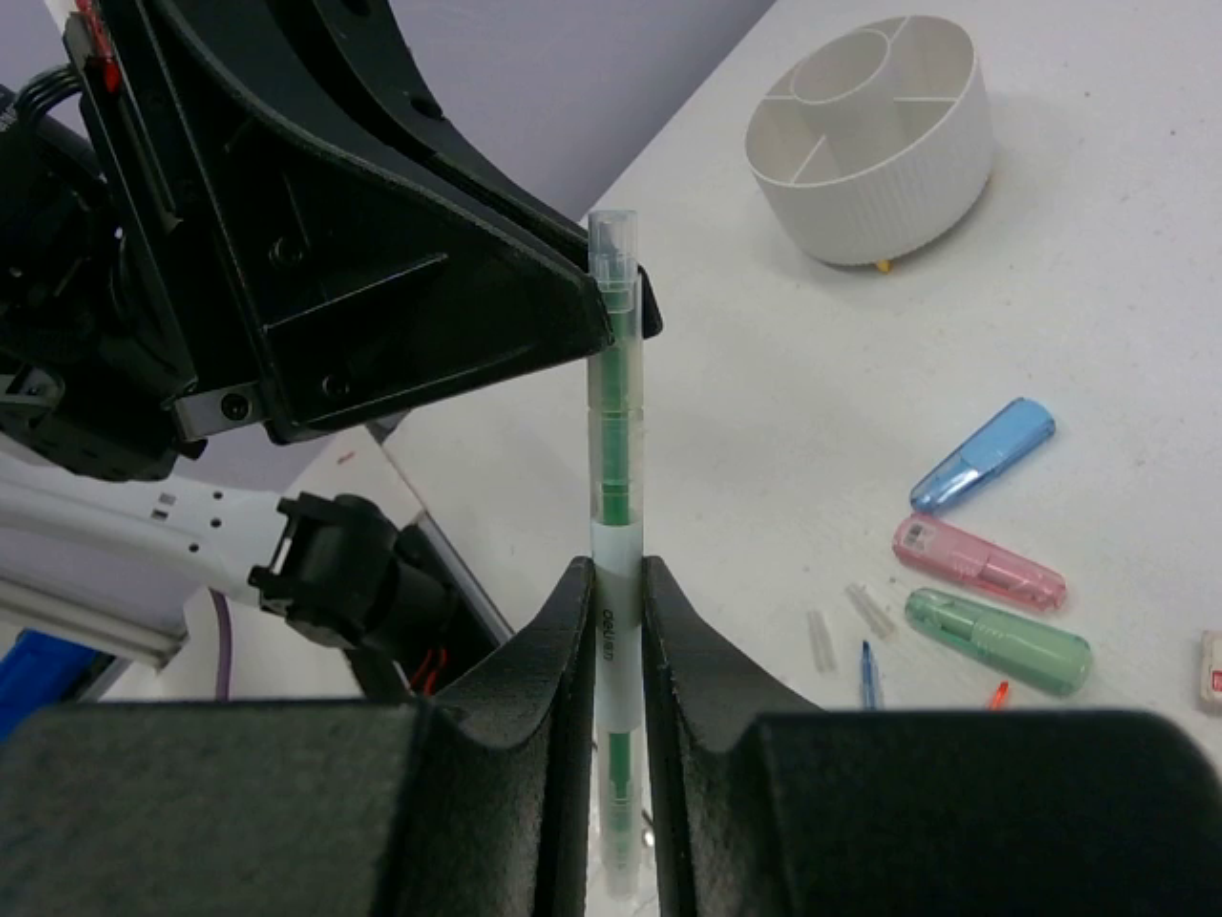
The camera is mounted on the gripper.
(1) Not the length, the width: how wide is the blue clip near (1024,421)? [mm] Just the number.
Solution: 25
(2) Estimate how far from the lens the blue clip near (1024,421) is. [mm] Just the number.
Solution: 399
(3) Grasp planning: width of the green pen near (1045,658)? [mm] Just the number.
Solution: 27
